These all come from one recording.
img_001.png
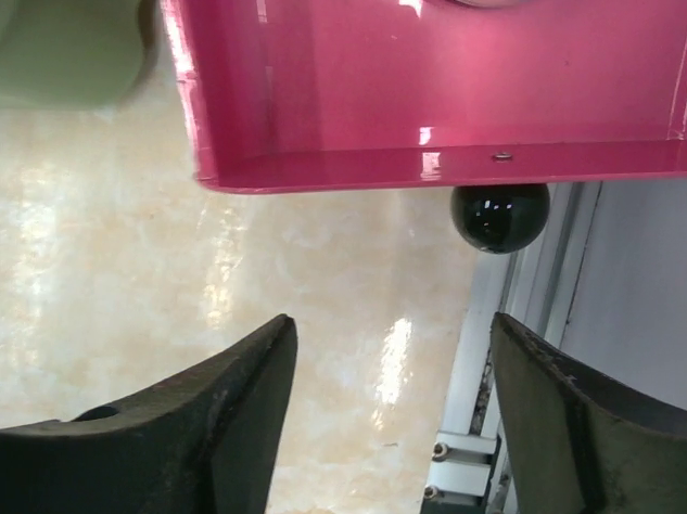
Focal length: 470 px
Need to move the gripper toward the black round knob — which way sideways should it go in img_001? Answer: right
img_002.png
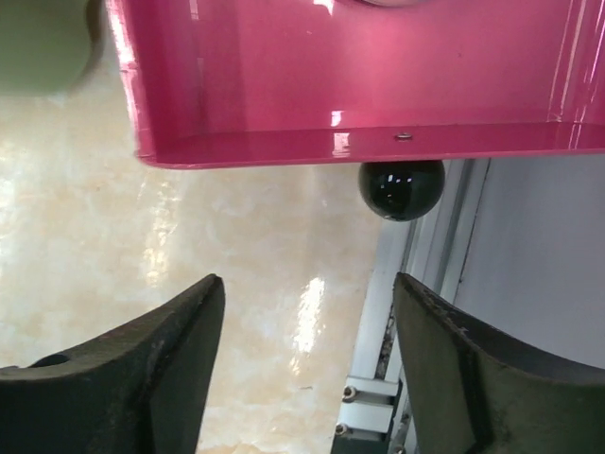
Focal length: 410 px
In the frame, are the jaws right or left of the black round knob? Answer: left
